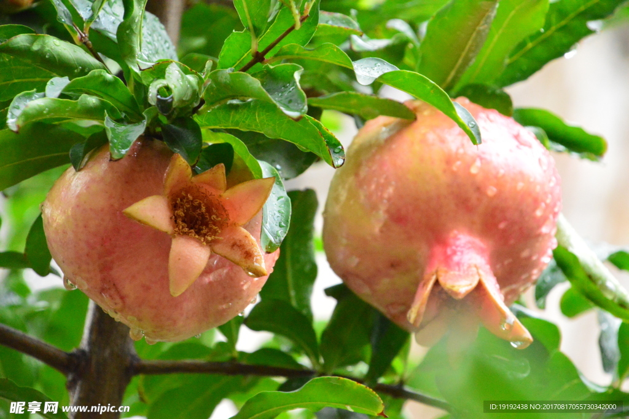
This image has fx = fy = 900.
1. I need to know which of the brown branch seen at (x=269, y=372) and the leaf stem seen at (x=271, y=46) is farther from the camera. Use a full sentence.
Comparing the leaf stem seen at (x=271, y=46) and the brown branch seen at (x=269, y=372), the more distant object is the brown branch.
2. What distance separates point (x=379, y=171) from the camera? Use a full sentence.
The range from the camera to point (x=379, y=171) is 35.6 centimetres.
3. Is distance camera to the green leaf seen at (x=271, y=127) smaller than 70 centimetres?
Yep.
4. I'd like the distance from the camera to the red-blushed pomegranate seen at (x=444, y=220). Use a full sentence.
From where the picture was taken, the red-blushed pomegranate seen at (x=444, y=220) is about 34.3 centimetres away.
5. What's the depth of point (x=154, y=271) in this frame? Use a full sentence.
The range from the camera to point (x=154, y=271) is 30.3 centimetres.
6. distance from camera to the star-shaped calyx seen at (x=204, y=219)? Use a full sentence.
The distance between the lens and the star-shaped calyx seen at (x=204, y=219) is 30.5 centimetres.
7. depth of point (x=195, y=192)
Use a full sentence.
Seen from the camera, point (x=195, y=192) lies at a depth of 30.5 centimetres.
